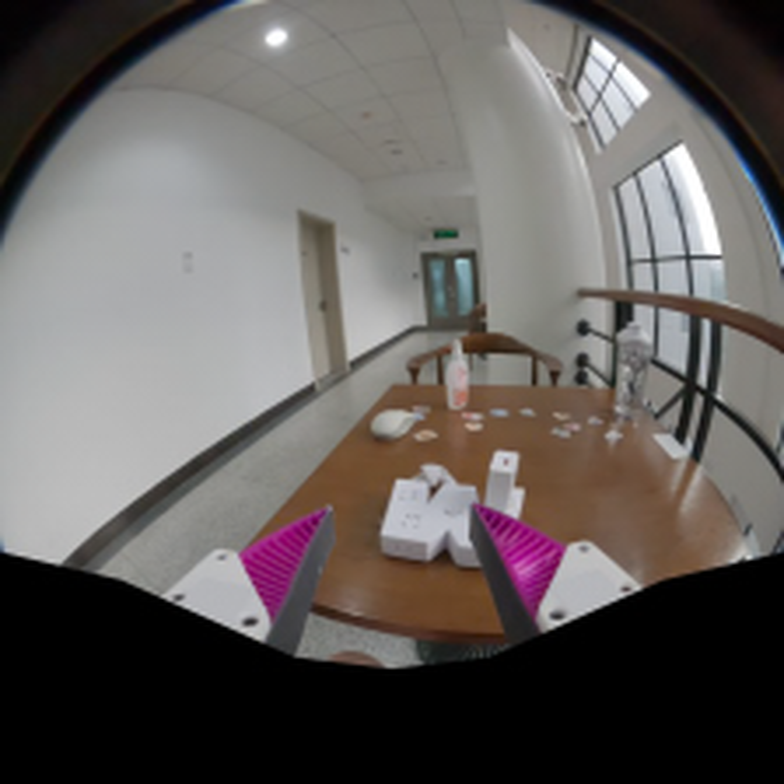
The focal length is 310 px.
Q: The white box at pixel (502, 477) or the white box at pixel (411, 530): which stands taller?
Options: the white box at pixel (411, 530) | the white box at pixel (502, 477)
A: the white box at pixel (502, 477)
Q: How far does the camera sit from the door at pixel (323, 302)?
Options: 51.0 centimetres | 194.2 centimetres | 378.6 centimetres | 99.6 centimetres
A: 378.6 centimetres
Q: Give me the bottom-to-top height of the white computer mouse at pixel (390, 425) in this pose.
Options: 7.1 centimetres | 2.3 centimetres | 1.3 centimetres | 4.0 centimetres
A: 4.0 centimetres
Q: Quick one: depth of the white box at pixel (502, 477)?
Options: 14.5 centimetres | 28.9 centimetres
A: 28.9 centimetres
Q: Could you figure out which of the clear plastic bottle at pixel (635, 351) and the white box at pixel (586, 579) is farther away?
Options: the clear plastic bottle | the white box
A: the clear plastic bottle
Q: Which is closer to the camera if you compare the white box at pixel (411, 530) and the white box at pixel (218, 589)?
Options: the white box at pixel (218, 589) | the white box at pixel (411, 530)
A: the white box at pixel (218, 589)
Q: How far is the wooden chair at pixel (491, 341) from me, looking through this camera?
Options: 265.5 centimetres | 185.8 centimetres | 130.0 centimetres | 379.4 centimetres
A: 130.0 centimetres
